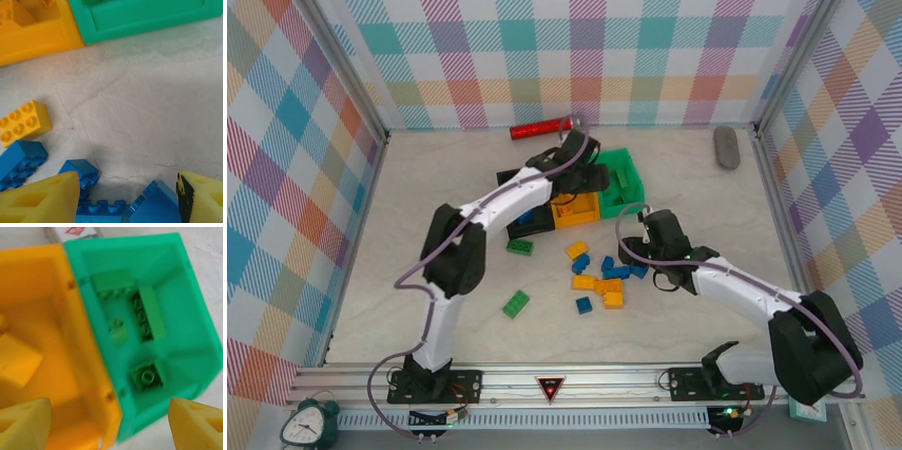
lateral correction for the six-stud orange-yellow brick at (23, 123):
left
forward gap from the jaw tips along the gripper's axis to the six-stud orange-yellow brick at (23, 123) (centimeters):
9
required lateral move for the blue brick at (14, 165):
left
